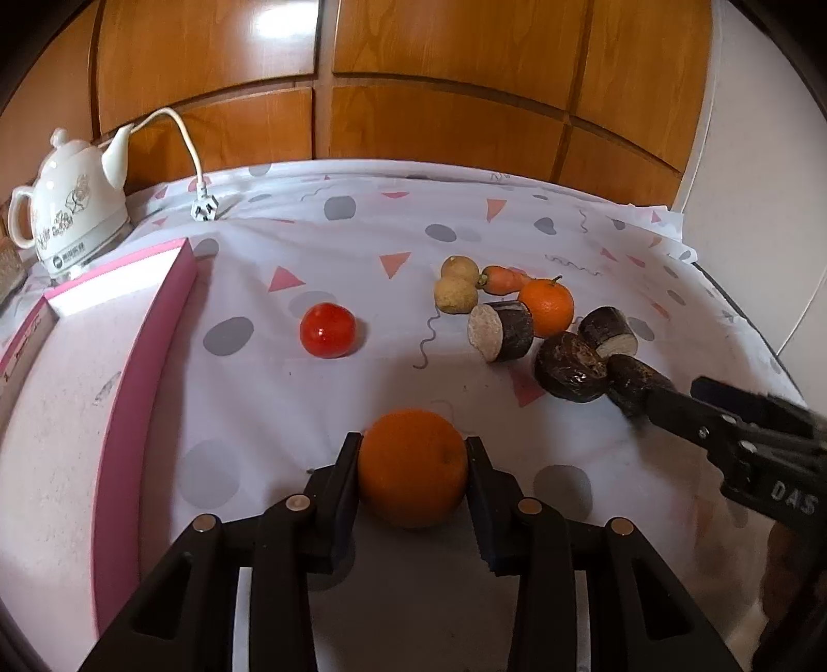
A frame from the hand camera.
In camera coordinates, the red tomato has a depth of 14 centimeters.
In reality, the red tomato is 3 centimeters wide.
In camera coordinates, the small carrot seen at (498, 280) has a depth of 21 centimeters.
